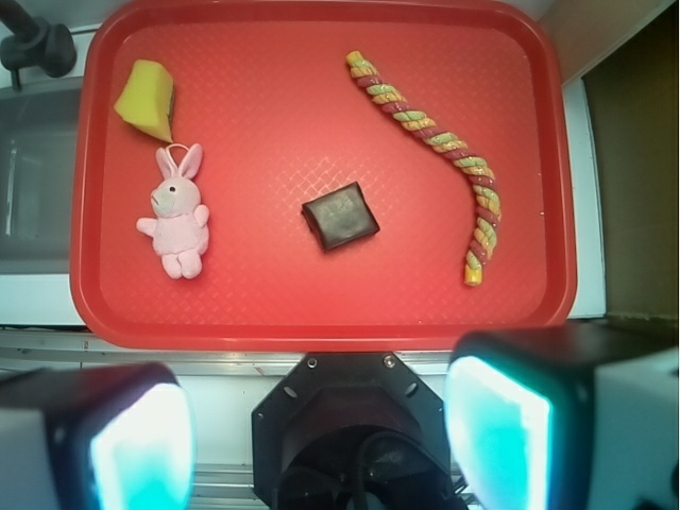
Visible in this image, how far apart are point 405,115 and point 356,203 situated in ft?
0.284

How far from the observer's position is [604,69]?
0.285 m

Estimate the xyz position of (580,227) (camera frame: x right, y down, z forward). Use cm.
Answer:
(22.7, -2.8, 29.6)

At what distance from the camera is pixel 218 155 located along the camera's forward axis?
0.966 ft

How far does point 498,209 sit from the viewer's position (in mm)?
280

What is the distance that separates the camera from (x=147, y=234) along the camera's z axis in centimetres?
27.7

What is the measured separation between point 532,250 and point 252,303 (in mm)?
241

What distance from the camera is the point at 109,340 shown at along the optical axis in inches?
10.99

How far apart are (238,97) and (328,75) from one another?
3.15 inches

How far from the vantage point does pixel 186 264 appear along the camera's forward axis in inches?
10.69

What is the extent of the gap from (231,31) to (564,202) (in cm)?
32.4

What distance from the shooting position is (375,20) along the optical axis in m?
0.301

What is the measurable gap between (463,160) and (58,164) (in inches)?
14.01

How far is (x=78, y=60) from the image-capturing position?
310 millimetres

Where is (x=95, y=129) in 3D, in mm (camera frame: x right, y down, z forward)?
(-198, -114, 291)

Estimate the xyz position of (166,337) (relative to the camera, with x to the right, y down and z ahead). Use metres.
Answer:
(-0.125, 0.062, 0.276)

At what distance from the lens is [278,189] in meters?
0.292

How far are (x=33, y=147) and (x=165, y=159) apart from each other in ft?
0.463
